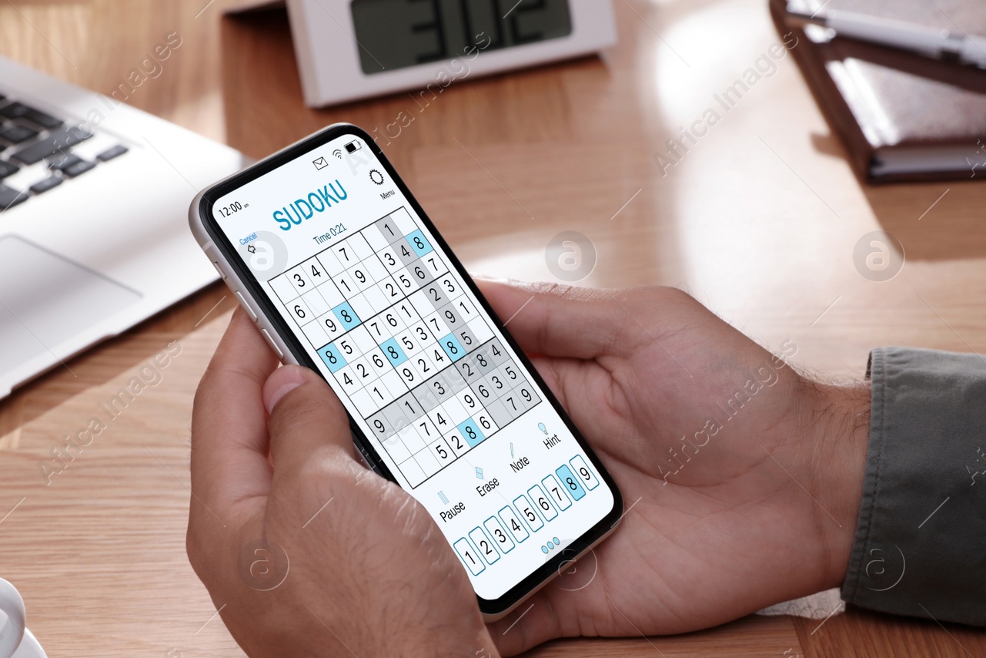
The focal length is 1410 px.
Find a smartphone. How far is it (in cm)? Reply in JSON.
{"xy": [409, 357], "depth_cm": 37.7}
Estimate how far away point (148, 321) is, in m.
0.45
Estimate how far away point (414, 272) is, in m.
0.39
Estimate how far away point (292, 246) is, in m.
0.37
